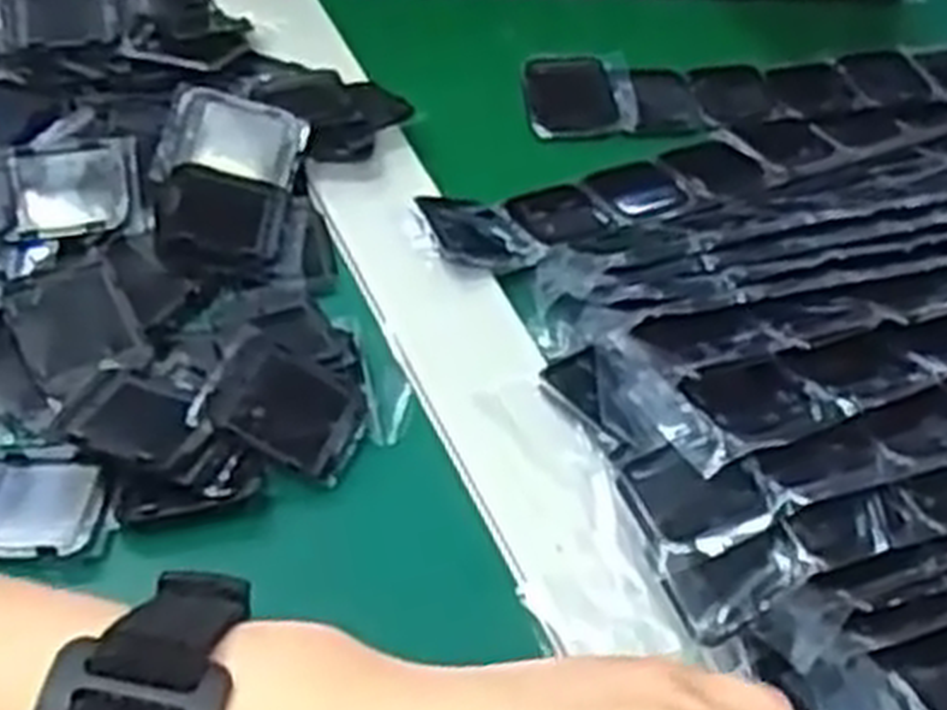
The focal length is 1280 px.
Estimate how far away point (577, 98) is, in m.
0.499
